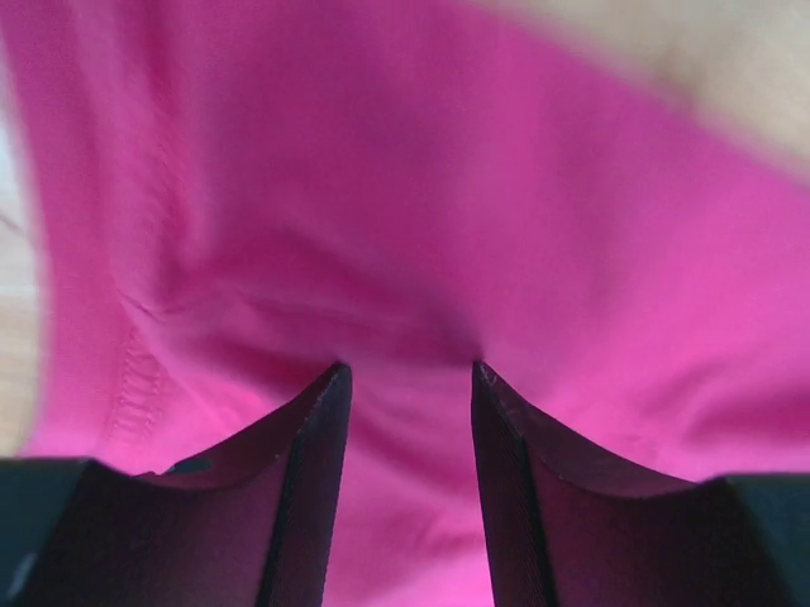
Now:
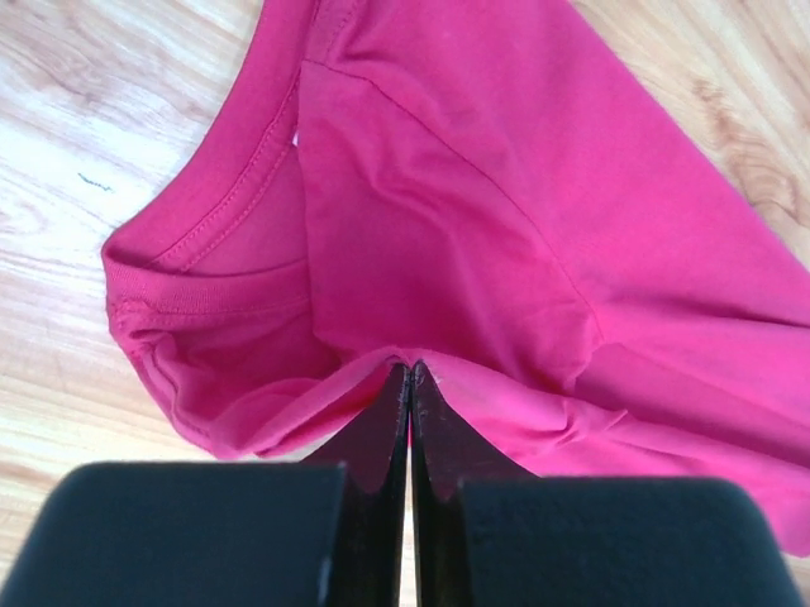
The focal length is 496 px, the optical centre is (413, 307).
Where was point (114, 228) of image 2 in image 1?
out of view
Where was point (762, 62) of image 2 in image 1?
out of view
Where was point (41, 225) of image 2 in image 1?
out of view
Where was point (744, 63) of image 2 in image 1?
out of view
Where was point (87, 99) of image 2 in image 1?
out of view
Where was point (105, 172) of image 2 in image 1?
out of view
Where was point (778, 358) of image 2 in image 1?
out of view
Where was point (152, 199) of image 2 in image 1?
out of view
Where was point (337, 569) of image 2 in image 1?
on the gripper
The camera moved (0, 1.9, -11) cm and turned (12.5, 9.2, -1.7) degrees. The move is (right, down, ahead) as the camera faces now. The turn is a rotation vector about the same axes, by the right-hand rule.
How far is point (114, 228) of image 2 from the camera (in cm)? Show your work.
Match in image 1: out of view, so can't triangulate
Depth by eye ≈ 19.5 cm
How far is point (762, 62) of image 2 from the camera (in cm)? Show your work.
Match in image 1: out of view, so can't triangulate
Depth by eye ≈ 24.7 cm
